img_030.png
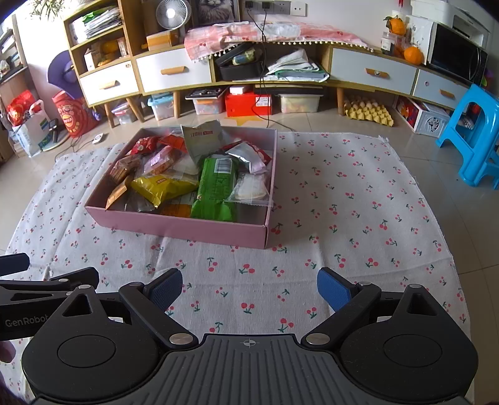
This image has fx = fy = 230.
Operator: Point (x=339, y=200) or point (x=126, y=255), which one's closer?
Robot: Point (x=126, y=255).
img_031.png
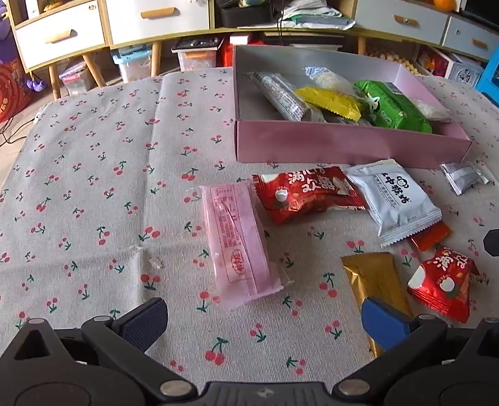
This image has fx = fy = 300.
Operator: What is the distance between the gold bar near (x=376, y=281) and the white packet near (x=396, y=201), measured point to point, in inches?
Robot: About 2.8 in.
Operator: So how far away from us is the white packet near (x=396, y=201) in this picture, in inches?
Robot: About 8.6 in.
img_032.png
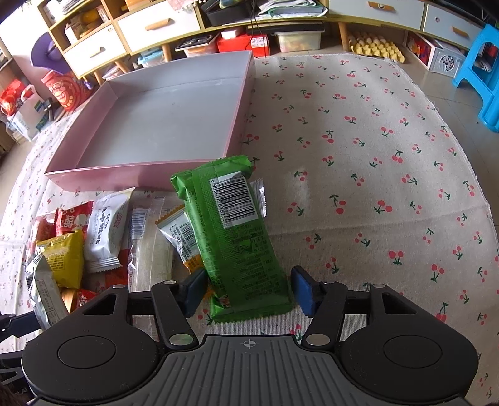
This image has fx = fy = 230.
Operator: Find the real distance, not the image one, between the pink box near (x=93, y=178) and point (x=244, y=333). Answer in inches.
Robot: About 8.3 in.
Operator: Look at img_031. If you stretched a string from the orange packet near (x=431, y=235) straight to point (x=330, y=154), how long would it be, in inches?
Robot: About 4.6 in.
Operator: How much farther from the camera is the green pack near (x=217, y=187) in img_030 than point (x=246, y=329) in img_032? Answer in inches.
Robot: 4.7 in.
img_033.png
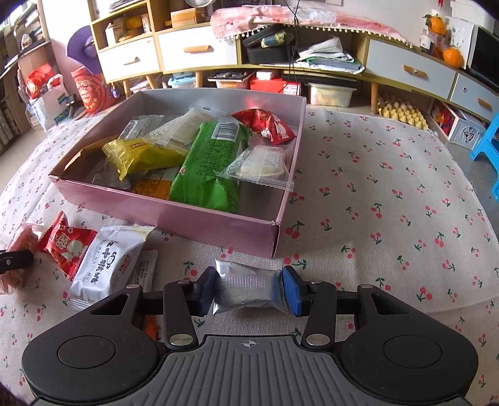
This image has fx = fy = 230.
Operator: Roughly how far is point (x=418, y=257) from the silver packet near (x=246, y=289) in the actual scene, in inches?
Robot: About 6.1 in.
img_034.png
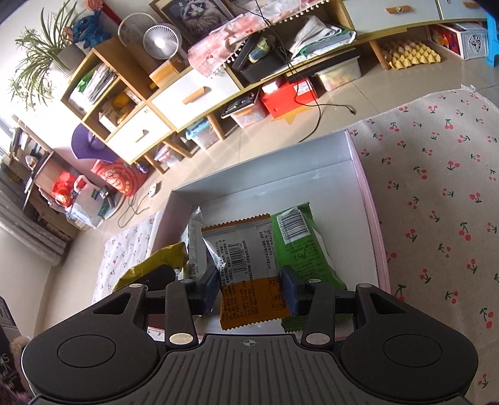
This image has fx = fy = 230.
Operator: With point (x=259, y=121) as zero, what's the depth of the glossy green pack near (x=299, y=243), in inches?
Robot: About -33.7 in.
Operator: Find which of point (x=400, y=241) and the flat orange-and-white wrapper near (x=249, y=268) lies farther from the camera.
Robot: Point (x=400, y=241).
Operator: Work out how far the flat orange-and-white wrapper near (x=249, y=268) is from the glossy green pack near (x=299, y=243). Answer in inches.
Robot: About 2.6 in.
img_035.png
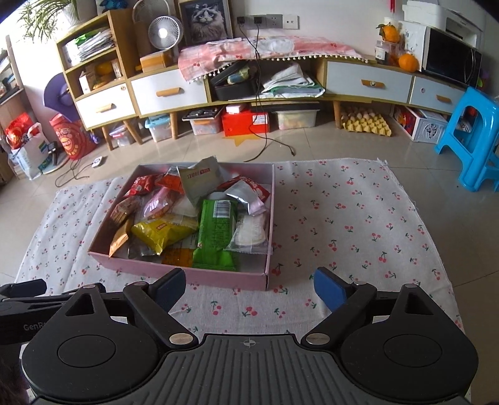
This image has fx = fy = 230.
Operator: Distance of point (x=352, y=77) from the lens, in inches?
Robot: About 33.6 in.
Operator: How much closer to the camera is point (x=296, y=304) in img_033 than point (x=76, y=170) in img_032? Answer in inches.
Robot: 4.0 in.
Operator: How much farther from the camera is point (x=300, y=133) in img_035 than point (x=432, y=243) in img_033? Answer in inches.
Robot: 36.5 in.
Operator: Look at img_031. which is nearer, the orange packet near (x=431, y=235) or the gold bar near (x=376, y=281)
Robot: The gold bar.
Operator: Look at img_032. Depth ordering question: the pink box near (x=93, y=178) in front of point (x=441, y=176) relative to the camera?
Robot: No.
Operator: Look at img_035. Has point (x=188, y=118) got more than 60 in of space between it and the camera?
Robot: No.
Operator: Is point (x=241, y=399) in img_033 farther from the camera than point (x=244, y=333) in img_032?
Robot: No.
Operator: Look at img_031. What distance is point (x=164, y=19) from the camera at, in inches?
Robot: About 35.4 in.
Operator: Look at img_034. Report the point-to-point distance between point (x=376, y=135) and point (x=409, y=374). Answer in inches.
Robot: About 10.7 in.
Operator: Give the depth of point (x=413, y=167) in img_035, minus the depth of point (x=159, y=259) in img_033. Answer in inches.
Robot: 28.3 in.
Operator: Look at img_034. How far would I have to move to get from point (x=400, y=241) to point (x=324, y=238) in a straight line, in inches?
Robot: About 2.9 in.
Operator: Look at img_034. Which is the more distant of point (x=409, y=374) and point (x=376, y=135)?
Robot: Point (x=376, y=135).
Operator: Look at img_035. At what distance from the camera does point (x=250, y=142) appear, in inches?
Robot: About 42.0 in.
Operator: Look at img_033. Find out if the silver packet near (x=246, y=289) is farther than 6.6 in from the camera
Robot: No.
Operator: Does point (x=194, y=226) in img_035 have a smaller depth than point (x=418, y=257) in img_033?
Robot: No.
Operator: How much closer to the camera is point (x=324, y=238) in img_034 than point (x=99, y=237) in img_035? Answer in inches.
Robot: 2.9 in.
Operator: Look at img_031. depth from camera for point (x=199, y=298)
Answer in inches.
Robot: About 7.5 in.
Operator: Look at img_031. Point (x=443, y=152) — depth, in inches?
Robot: About 10.4 in.
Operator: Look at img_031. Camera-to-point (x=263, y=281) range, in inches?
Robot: About 6.9 in.
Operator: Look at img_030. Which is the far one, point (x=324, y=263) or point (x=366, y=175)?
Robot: Point (x=366, y=175).
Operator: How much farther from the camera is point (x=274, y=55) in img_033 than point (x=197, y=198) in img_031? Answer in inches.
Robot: 21.4 in.
